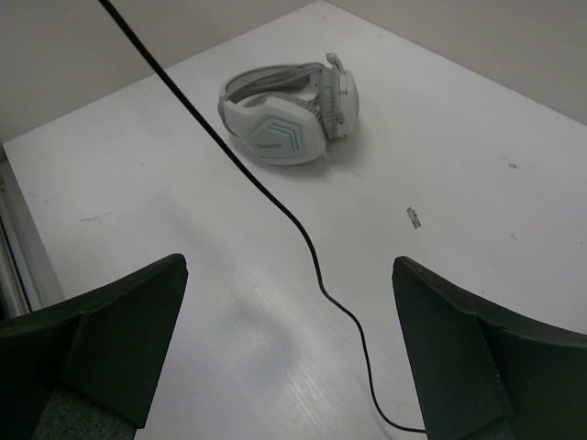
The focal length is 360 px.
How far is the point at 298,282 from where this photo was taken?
0.40 m

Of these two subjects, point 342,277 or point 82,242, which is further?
point 82,242

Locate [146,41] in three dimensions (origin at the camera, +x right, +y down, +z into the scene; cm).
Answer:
(-27.8, -31.5, 63.8)

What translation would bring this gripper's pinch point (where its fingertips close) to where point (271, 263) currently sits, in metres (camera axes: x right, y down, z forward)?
(-0.029, 0.035, 0.271)

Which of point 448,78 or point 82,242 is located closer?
point 82,242

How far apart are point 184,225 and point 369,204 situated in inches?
9.37

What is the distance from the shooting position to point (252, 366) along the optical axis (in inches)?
13.93

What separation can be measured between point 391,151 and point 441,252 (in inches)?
6.75

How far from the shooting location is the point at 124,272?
428mm

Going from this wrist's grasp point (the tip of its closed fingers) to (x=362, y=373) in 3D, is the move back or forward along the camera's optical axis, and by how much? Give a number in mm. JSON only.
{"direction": "forward", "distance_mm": 193}

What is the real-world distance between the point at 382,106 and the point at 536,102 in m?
0.24

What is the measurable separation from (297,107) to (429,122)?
0.730ft

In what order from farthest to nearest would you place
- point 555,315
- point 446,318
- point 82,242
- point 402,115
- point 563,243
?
point 402,115 > point 82,242 > point 563,243 > point 555,315 > point 446,318

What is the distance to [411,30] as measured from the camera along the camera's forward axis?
0.67 meters

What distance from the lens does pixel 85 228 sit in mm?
472

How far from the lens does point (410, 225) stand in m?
0.44

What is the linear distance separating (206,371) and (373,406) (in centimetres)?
16.3

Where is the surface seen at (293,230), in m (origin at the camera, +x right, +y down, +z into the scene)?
(-0.011, 0.016, 0.446)

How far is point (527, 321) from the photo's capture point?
8.2 cm

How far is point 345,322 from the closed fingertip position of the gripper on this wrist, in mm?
247

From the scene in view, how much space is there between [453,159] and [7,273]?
593 millimetres

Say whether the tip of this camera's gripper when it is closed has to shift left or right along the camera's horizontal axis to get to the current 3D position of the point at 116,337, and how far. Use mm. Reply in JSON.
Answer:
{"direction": "left", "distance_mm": 43}

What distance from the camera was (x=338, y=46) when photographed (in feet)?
2.27

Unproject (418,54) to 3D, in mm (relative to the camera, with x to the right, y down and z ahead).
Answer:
(214, -298, 654)

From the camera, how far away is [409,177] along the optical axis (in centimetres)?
48.3

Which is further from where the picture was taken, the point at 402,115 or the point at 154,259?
the point at 402,115

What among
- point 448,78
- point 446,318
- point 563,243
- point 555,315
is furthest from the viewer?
point 448,78
